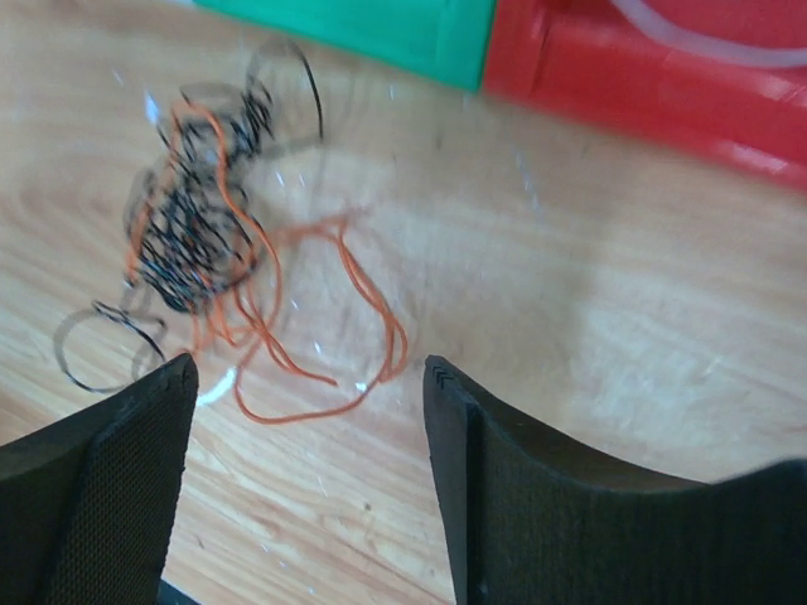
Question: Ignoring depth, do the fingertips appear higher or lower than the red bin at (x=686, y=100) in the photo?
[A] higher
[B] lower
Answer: B

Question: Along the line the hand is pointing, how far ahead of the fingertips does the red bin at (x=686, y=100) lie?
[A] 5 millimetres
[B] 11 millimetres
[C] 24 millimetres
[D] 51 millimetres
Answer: D

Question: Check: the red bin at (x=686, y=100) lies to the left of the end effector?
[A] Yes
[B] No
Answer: B

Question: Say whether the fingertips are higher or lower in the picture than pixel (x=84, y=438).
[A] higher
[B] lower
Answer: A

